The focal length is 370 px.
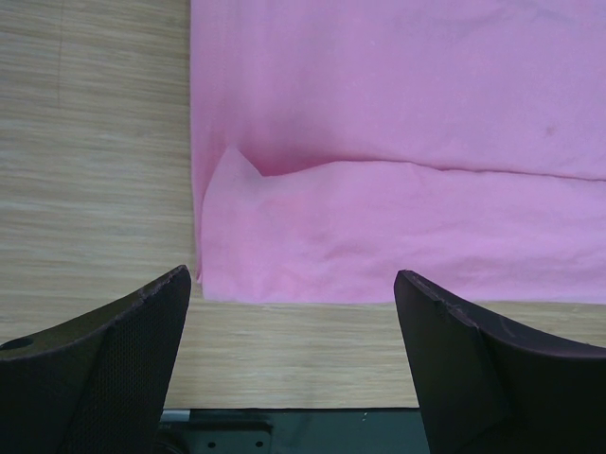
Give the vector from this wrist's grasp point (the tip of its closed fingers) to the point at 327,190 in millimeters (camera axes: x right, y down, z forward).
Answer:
(20, -46, 120)

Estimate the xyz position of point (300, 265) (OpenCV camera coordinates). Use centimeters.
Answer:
(-0.3, 2.8, 28.4)

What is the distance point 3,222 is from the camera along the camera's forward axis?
24.5 centimetres

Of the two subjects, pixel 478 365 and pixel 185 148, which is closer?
pixel 478 365

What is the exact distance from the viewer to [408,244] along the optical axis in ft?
0.956

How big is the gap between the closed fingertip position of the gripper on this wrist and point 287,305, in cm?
15.0

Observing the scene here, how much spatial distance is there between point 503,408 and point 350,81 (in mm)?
222

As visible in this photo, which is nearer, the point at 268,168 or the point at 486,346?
the point at 486,346

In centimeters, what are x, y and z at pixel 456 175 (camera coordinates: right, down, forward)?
(11.5, -4.0, 27.9)

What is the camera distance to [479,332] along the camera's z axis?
3.24 inches

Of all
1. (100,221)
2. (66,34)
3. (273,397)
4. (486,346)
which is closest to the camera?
(486,346)

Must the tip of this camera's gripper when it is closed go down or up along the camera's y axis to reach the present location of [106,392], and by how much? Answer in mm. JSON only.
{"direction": "down", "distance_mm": 18}

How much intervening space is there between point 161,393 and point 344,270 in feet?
0.628

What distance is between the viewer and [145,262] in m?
0.267

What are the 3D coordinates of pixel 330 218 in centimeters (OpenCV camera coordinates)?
(2.0, -0.8, 27.6)

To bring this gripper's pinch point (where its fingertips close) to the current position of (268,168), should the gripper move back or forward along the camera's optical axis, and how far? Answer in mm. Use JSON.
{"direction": "forward", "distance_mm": 110}

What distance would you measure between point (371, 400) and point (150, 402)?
0.271 metres

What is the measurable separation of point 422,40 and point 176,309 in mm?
232

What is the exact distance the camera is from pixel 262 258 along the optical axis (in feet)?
0.912

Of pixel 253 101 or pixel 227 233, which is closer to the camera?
pixel 253 101

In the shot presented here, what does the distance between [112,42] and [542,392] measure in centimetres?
26.6

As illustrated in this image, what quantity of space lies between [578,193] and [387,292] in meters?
0.175

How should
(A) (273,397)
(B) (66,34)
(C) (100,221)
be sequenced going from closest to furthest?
(B) (66,34) → (C) (100,221) → (A) (273,397)

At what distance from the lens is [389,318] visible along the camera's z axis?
0.310m

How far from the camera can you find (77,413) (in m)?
0.071

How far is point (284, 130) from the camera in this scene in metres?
0.253

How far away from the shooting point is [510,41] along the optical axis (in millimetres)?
256
